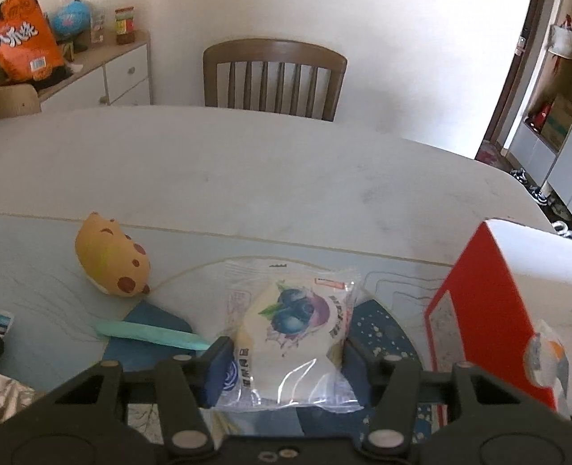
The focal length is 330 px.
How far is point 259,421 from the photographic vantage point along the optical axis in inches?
7.53

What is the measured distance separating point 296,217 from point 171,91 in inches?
40.99

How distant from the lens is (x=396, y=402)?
0.07 m

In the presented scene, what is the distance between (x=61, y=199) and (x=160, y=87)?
0.96 metres

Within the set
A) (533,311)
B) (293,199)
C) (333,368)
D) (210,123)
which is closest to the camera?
(333,368)

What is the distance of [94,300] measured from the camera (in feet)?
0.80

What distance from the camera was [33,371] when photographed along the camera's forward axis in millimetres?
186

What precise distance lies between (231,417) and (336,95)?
3.443 ft

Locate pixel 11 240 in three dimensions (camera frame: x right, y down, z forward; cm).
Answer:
(-30.7, -0.1, 28.0)

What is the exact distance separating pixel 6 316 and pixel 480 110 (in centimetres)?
140.5

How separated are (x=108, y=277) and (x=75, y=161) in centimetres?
27.6

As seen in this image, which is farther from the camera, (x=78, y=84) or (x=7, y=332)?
(x=78, y=84)

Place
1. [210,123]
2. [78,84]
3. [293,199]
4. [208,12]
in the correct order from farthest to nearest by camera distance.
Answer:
[208,12]
[78,84]
[210,123]
[293,199]

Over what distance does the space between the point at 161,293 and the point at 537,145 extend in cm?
292.1

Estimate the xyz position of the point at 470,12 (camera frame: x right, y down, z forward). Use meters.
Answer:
(0.614, -0.767, 0.819)

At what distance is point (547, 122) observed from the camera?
6.362 feet

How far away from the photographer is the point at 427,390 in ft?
0.26

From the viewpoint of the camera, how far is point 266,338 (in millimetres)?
130

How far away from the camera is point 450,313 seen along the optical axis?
222mm

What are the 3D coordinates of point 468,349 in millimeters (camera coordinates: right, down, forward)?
(122, 75, 189)

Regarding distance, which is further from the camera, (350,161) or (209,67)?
(209,67)

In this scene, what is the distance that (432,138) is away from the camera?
1167mm

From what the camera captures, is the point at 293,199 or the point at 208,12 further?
the point at 208,12
